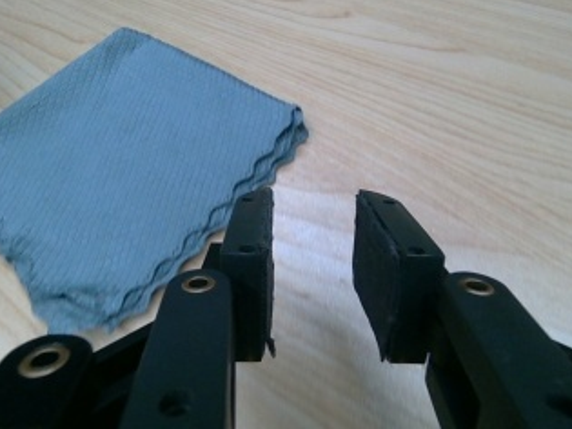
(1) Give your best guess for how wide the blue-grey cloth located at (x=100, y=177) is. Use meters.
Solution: Best guess: 0.124 m.
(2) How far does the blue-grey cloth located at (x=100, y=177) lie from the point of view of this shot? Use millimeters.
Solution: Looks like 168 mm.
